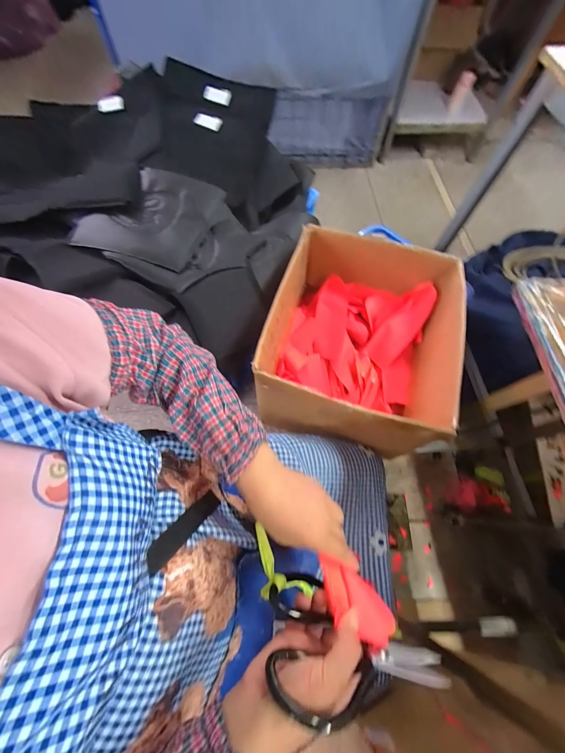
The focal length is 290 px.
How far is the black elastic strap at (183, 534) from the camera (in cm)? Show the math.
Opposite edges: (215, 494), (147, 568)
Real span ≈ 11.5 cm
Apparent span = √((215 − 147)² + (568 − 494)²) = 100 px
Depth = focal length × real span ÷ apparent span = 290 × 11.5 ÷ 100 = 33.4 cm
